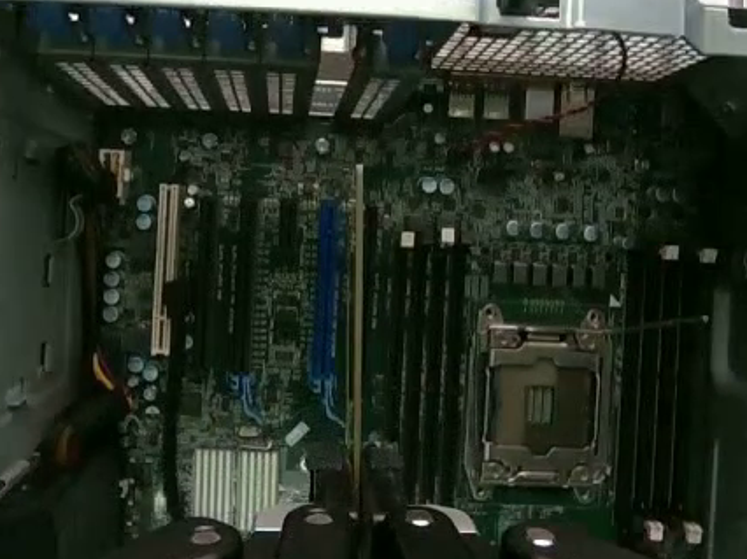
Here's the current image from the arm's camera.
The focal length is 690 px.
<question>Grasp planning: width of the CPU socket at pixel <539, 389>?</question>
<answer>around 8 cm</answer>
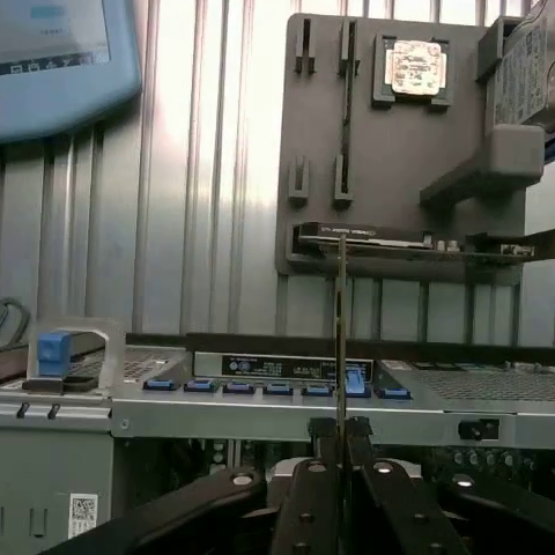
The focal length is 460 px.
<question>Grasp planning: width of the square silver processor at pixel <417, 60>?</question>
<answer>around 4 cm</answer>
